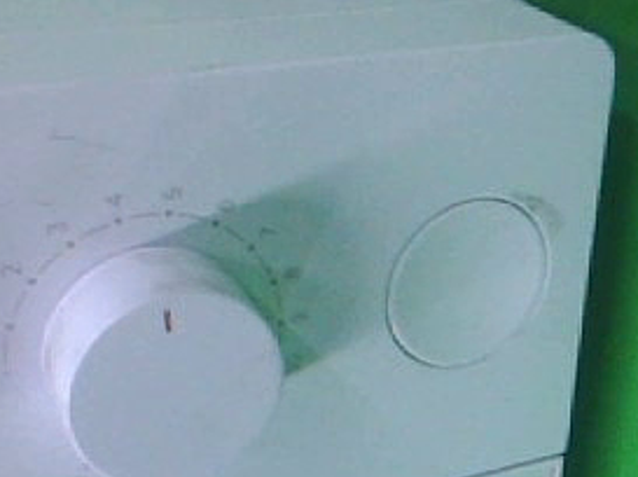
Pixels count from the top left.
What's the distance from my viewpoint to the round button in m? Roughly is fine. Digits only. 0.21
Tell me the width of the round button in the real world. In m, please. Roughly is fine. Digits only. 0.03
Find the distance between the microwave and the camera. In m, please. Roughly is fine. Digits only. 0.21
